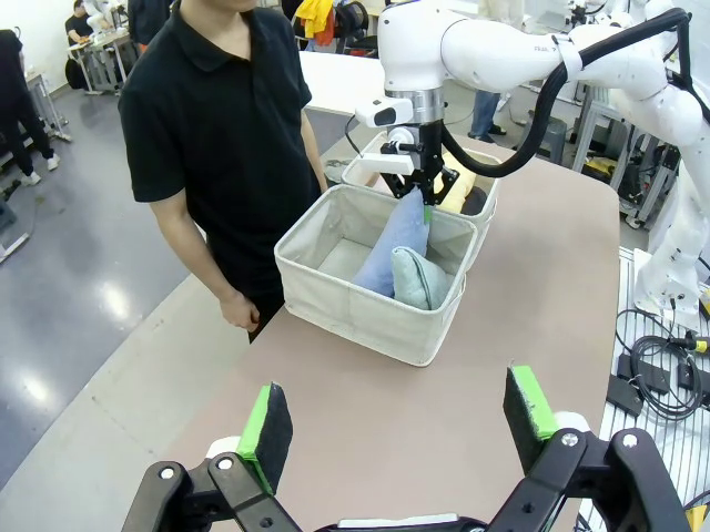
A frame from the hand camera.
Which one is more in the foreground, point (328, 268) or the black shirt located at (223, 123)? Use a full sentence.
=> Between point (328, 268) and the black shirt located at (223, 123), the one closer to the camera is the black shirt located at (223, 123).
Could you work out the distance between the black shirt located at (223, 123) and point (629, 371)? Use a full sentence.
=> A string stretched from the black shirt located at (223, 123) to point (629, 371) would measure 96.6cm.
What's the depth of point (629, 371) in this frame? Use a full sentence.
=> Point (629, 371) appears at a camera distance of 73.2cm.
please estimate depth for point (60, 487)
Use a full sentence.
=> Relative to the camera, point (60, 487) sits at a depth of 116.6cm.
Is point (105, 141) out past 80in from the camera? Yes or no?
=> Yes
